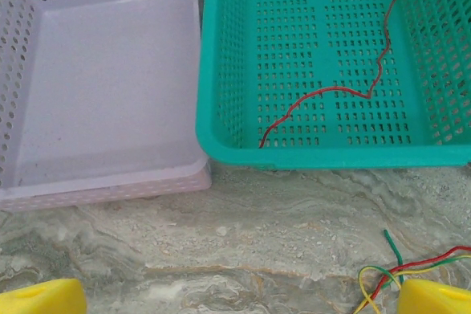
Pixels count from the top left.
[request] The teal basket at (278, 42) is to the right of the end effector, true? Write 1 for yes and 0 for no.
[reply] 1
[request] Going 84 cm along the direction the fingers point: short of the teal basket still? Write 1 for yes and 0 for no.
[reply] 0
[request] Give the vertical distance between the gripper's pointing direction and the teal basket in the hand-mounted camera view. Measure in centimeters.
[reply] up: 5.6 cm
